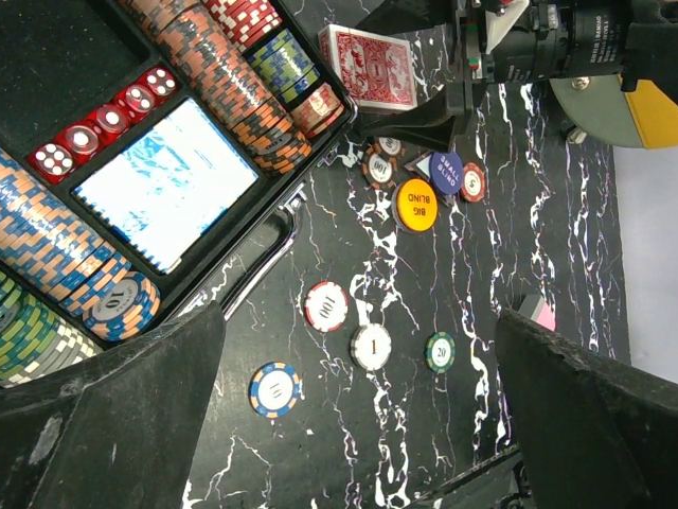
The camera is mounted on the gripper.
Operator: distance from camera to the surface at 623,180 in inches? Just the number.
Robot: 28.3
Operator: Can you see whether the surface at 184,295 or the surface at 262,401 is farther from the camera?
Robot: surface at 262,401
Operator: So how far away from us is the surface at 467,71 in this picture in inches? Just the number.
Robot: 11.6
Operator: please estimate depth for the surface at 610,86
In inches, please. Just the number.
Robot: 20.2
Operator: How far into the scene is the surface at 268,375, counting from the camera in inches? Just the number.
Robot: 13.3
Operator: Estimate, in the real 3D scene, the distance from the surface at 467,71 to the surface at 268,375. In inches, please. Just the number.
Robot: 9.9
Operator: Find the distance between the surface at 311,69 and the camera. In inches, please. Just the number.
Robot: 12.7
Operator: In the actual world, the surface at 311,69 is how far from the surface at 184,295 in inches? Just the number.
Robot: 6.9
